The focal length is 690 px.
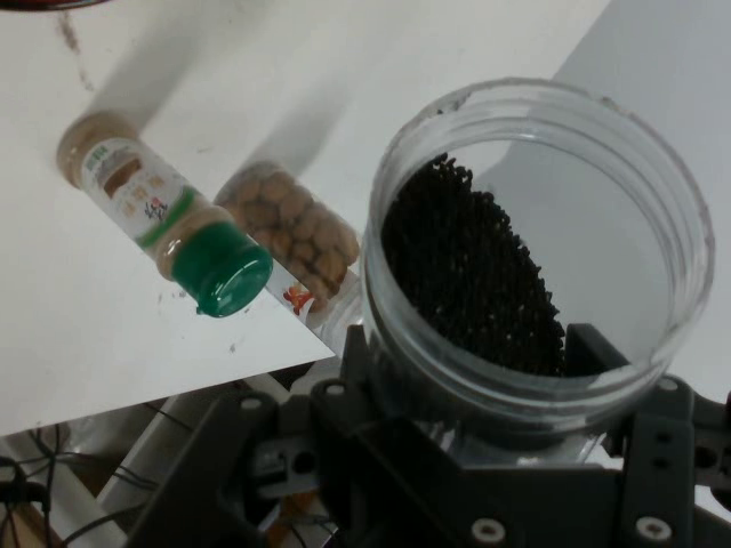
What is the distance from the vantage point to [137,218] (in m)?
0.286

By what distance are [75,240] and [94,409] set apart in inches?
6.76

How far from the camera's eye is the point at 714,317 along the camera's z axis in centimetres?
79.4

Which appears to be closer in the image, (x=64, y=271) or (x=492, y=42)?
(x=64, y=271)

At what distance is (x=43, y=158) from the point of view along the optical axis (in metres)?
0.300

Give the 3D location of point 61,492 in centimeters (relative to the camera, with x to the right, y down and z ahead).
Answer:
(-35.6, 25.6, 81.3)

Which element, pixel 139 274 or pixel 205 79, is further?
pixel 139 274

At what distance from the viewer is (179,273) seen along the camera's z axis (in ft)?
0.916

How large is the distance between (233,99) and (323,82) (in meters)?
0.073

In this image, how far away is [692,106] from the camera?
0.755m

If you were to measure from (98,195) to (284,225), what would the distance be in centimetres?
12.7

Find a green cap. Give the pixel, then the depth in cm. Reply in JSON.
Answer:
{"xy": [222, 270], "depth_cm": 27.2}

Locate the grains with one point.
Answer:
(475, 268)

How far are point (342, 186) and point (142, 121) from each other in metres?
0.222

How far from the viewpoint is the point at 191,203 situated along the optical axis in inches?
11.25

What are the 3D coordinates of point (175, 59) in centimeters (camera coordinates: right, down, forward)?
(-8.8, -9.8, 32.0)

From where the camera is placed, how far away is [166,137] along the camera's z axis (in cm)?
34.8

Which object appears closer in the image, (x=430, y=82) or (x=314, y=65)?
(x=314, y=65)

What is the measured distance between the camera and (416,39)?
0.473 m
